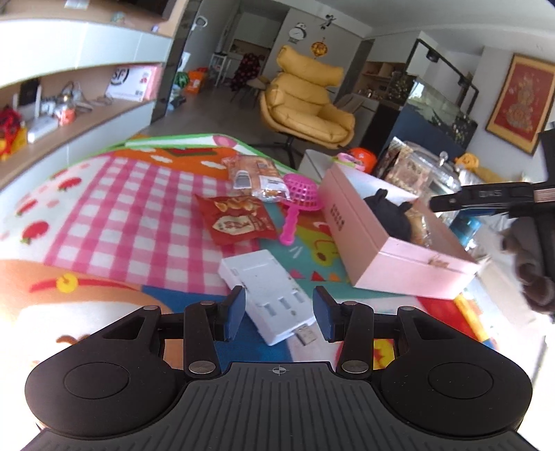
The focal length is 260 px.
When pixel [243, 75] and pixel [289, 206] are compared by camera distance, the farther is pixel [243, 75].
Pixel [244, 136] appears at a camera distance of 237 cm.
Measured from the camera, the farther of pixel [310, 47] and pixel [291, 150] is pixel [310, 47].
